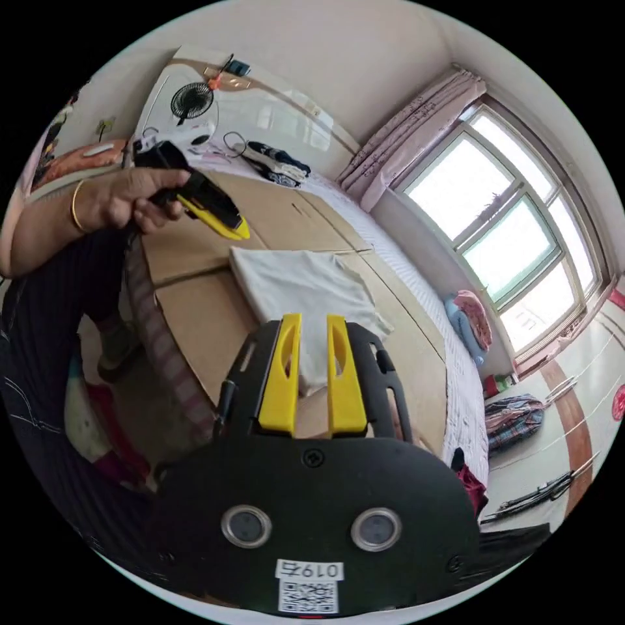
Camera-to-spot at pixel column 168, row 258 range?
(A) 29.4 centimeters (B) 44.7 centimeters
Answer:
(A) 29.4 centimeters
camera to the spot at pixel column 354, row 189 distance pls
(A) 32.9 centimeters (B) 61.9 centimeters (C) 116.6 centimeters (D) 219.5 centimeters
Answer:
(D) 219.5 centimeters
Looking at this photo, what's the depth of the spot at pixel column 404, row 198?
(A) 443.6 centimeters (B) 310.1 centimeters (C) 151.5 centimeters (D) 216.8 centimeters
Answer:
(D) 216.8 centimeters
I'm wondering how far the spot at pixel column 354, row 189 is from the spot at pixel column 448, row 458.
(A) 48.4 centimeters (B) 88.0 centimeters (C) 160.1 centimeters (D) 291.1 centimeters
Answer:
(D) 291.1 centimeters
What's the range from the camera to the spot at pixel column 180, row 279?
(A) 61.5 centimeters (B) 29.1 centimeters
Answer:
(B) 29.1 centimeters
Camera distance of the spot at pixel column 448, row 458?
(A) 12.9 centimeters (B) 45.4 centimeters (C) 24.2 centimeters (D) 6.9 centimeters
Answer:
(B) 45.4 centimeters
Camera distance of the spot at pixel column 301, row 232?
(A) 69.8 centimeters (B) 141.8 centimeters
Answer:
(A) 69.8 centimeters
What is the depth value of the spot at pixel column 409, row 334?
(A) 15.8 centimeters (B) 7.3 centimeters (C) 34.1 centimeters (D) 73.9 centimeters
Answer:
(D) 73.9 centimeters
